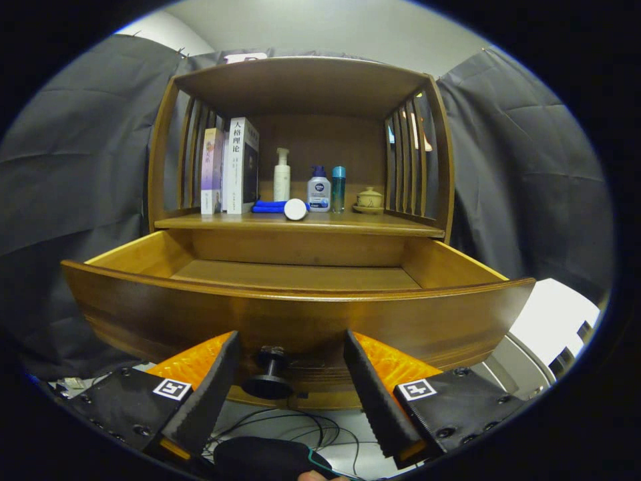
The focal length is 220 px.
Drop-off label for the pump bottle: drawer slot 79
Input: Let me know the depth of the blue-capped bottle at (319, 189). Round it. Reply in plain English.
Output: About 55 cm.
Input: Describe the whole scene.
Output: A wooden cabinet with an open, empty drawer stands in front of dark grey curtains. The shelf above the drawer holds books, several bottles, a blue tube with a white cap and a small lidded pot. Two gripper fingers with orange parts and black-and-white markers reach in from the bottom of the view.
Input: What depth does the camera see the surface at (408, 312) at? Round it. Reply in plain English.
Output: Looks like 14 cm.
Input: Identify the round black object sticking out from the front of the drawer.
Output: It is the drawer's knob.
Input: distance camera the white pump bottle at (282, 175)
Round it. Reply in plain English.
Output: I'd estimate 55 cm.
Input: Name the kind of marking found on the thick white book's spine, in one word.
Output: Characters
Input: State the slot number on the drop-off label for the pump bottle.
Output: Drawer slot 79
